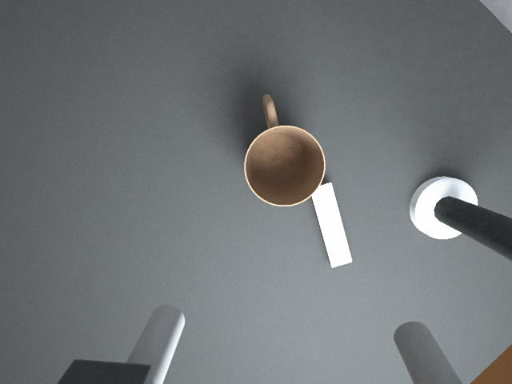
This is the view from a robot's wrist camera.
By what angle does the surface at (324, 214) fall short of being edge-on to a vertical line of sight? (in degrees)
90
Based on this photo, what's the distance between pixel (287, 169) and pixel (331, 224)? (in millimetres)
102
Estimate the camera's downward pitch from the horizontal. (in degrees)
79
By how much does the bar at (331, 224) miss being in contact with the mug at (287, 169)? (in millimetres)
20
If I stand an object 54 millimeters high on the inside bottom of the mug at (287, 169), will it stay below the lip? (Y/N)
Y
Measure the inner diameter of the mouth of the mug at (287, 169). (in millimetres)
88
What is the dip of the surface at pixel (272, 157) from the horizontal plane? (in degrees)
0
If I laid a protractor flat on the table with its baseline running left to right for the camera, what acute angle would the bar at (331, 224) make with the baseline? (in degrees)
73
